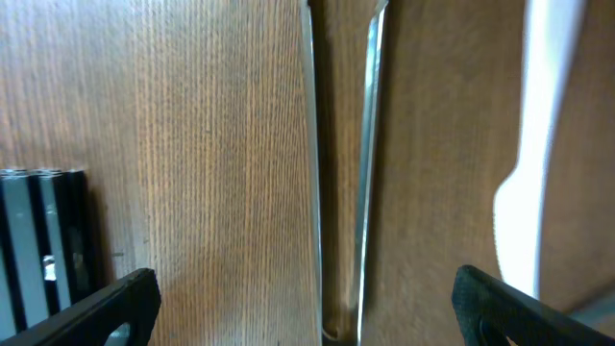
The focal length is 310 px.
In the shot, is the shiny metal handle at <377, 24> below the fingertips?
no
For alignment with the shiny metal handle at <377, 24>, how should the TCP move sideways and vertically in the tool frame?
right by 3.4 cm / up by 7.1 cm
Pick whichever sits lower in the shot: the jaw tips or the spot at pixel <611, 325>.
the spot at pixel <611, 325>
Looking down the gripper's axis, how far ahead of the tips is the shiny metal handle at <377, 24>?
10.0 cm
